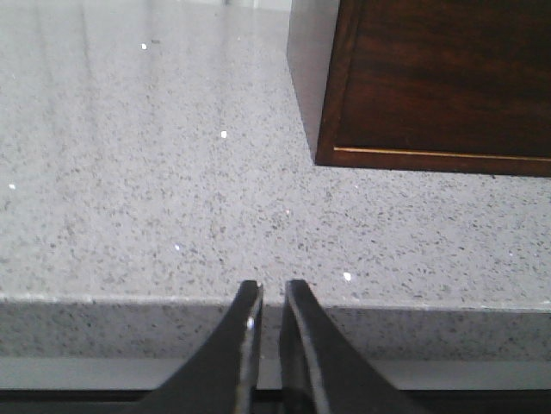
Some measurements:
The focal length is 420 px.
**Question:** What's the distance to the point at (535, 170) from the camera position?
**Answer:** 30cm.

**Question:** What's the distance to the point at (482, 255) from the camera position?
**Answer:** 23cm.

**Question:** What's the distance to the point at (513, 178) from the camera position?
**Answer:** 29cm.

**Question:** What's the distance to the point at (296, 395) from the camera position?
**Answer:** 8cm.

